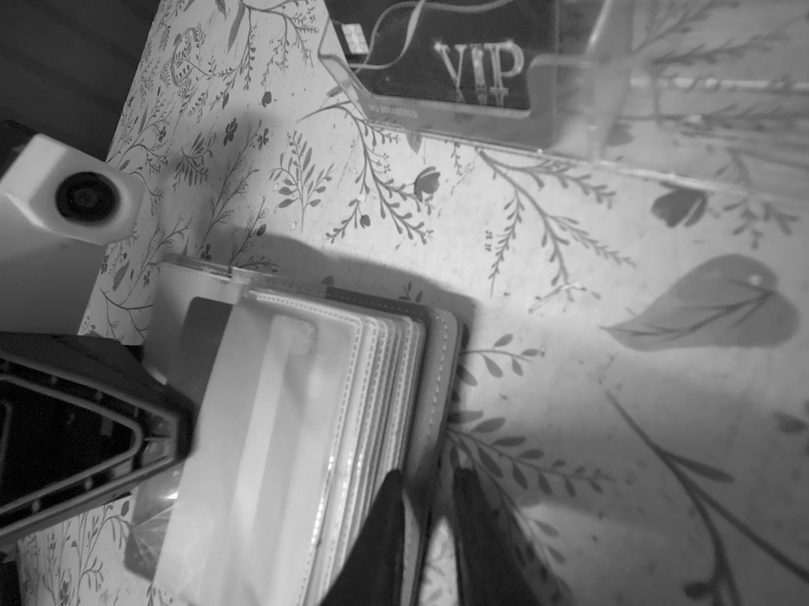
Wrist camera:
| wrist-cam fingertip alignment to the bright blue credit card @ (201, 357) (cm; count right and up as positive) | (-8, 2) |
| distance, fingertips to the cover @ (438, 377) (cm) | 3 |
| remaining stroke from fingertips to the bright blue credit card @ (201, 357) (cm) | 4 |
